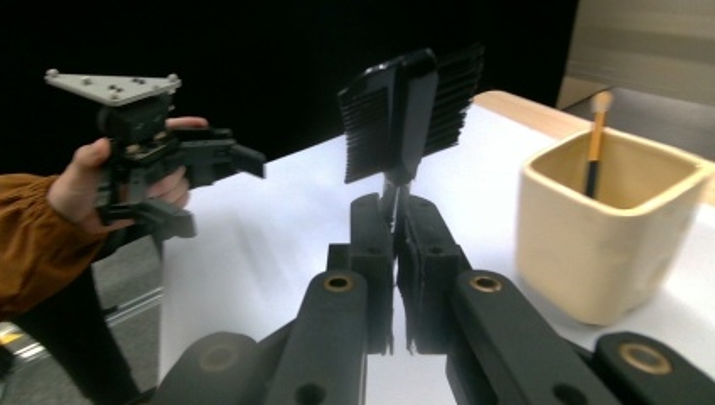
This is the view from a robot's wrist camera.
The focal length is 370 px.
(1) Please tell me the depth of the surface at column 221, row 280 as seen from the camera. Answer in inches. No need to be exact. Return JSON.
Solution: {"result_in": 15}
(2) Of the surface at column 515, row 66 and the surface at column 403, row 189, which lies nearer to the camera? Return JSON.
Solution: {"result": "surface at column 403, row 189"}
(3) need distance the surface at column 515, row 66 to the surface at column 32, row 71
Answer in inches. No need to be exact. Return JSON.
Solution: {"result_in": 46}
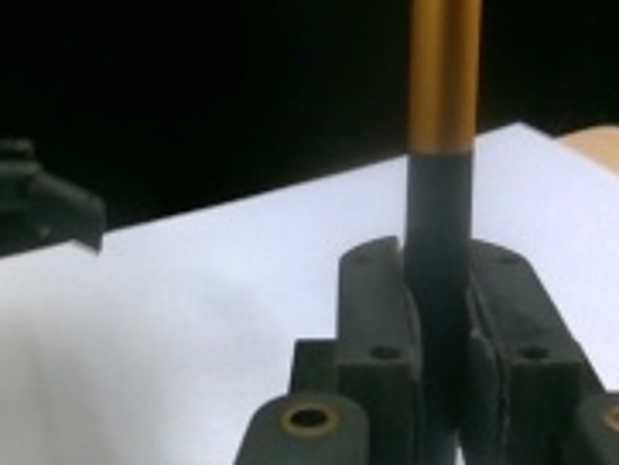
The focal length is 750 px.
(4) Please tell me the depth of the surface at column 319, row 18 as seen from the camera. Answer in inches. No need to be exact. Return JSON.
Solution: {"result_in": 31}
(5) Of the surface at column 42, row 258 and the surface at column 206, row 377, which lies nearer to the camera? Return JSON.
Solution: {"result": "surface at column 206, row 377"}
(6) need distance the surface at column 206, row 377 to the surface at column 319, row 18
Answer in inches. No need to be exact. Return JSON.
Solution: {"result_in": 19}
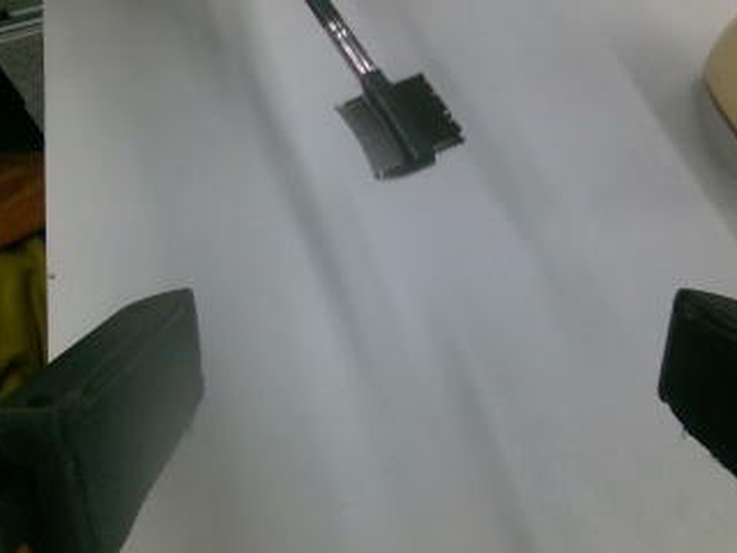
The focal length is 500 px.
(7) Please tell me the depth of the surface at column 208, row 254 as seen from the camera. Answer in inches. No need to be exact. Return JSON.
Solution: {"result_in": 8}
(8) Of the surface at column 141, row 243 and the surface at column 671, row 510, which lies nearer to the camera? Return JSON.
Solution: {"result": "surface at column 671, row 510"}
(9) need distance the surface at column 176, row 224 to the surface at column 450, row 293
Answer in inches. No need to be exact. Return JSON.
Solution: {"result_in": 5}
